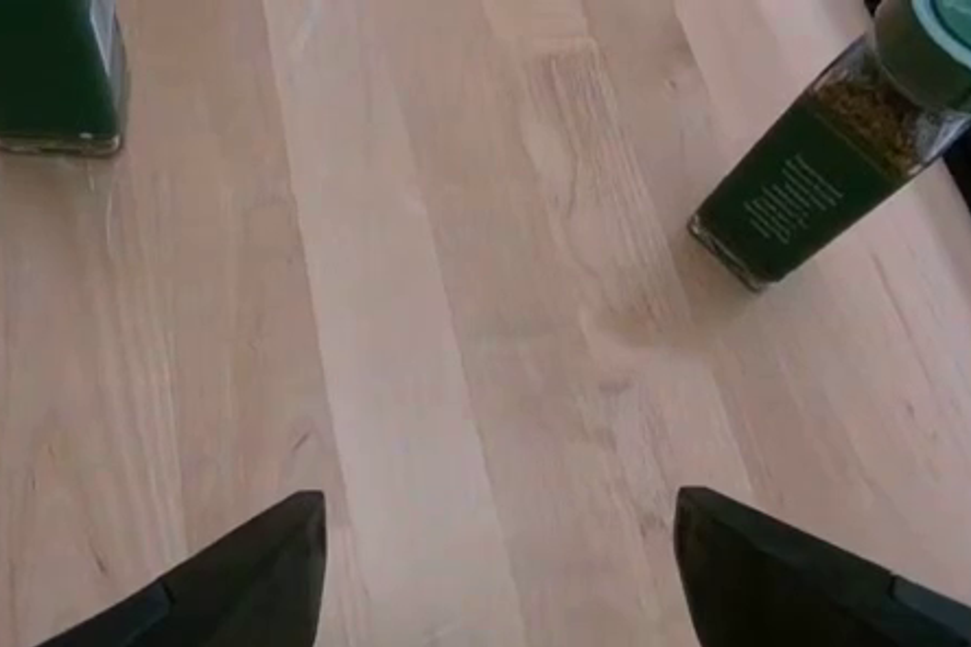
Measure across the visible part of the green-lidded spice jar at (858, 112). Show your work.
True span ≈ 4.0 cm
Opposite edges: (826, 71), (910, 177)
Span in pixels = √((910 - 826)² + (177 - 71)²) = 135 px
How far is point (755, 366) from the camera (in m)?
0.265
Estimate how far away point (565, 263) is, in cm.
26.4
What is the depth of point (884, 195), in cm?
21.9
